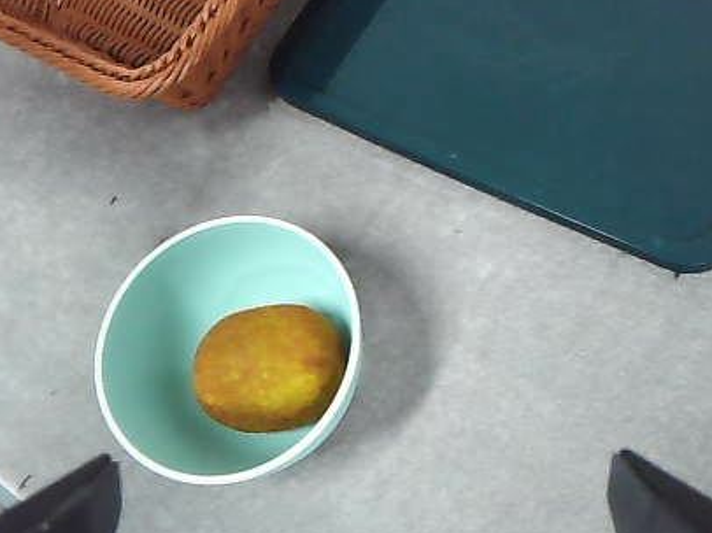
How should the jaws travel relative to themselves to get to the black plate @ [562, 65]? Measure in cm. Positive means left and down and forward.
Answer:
-10.2, -3.1, +32.1
